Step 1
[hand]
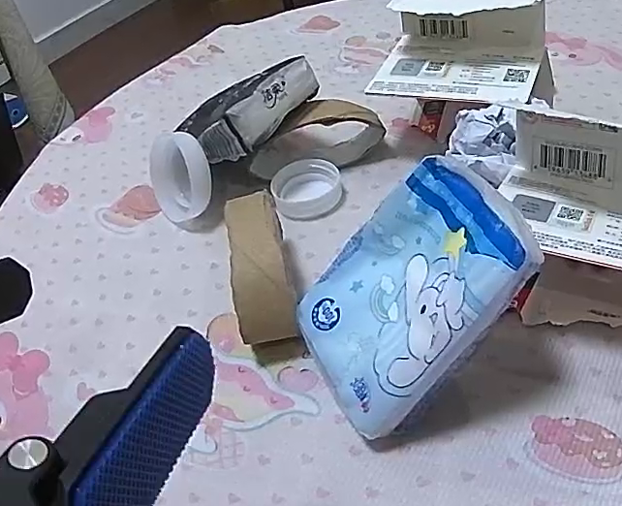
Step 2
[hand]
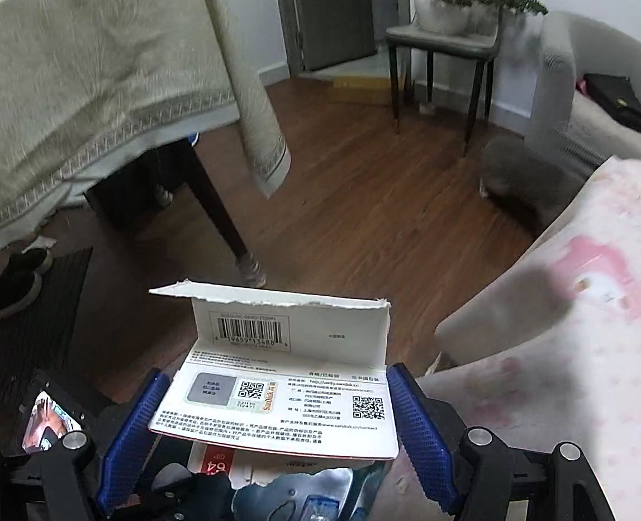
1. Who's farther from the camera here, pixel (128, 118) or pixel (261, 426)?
pixel (128, 118)
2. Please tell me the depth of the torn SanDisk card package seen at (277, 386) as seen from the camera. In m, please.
0.108 metres
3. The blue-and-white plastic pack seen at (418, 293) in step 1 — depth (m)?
0.172 metres
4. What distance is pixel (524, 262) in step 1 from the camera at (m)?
0.142 metres
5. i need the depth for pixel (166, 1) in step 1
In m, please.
2.318 metres
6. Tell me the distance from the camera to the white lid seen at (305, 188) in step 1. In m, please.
0.272 metres
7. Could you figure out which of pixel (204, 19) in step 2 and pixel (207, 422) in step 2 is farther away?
pixel (204, 19) in step 2
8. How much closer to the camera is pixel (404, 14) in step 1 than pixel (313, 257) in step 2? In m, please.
0.589 metres
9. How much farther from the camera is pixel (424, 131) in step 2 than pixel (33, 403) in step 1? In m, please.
1.128 metres
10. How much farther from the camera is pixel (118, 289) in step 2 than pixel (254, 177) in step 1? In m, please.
0.542 metres
